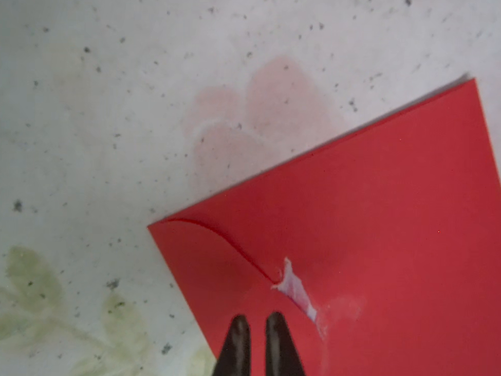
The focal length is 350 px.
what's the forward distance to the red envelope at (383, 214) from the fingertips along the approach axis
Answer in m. Roughly 0.029 m
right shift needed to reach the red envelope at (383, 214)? Yes
